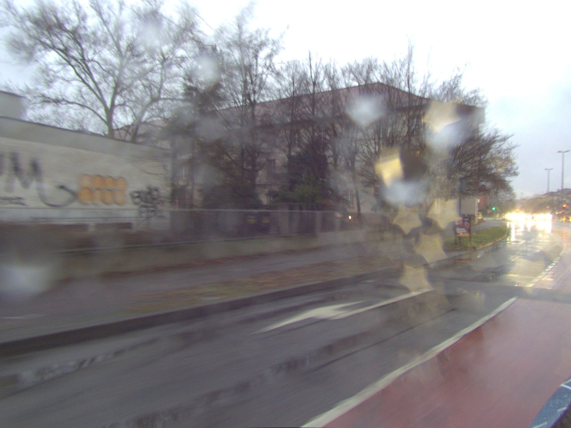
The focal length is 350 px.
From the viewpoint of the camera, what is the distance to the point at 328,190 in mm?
24075

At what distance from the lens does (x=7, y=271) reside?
19.8 feet

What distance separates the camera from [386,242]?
50.7 feet

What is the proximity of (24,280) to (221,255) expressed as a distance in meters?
4.32

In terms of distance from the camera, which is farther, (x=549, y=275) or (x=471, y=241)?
(x=471, y=241)

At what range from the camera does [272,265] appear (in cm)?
886

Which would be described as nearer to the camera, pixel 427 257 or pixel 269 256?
pixel 269 256

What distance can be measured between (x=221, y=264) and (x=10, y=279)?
4.17 m

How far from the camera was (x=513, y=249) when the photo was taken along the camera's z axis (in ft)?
47.5

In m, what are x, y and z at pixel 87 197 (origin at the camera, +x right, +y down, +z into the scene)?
(-10.25, -0.81, 18.43)

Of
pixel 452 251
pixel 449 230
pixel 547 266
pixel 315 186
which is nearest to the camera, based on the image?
pixel 547 266

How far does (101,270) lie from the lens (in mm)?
7176

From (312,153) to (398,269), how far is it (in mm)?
14759

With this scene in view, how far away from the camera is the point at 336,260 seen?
32.8ft

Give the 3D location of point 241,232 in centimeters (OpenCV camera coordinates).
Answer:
(-149, 61, 1205)

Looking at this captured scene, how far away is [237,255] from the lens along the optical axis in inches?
384

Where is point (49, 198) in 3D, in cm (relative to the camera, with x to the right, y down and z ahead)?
(-1119, -73, 1687)

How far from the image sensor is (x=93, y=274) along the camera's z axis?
705cm

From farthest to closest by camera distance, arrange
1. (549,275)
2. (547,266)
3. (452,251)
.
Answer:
(452,251), (547,266), (549,275)

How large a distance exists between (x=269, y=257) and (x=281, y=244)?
4.30 feet

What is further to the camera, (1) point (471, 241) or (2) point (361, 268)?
(1) point (471, 241)

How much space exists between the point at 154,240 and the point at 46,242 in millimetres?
2246

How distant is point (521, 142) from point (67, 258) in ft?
90.2
